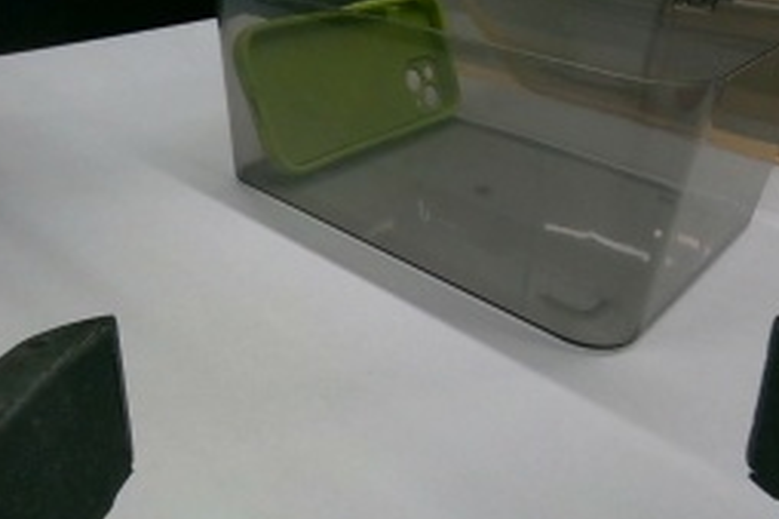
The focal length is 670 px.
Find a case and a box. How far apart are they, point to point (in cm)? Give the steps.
Case: at (341, 78), depth ≈ 26.7 cm
Box: at (587, 222), depth ≈ 22.2 cm
Offset in the image plane ≈ 10.5 cm
Depth offset = 26.7 - 22.2 = 4.5 cm
Straight-line distance = √(offset in the image plane² + depth offset²) = √(10.5² + 4.5²) = 11.4 cm
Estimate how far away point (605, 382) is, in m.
0.232
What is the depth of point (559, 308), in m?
0.244
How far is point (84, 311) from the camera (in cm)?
25.5
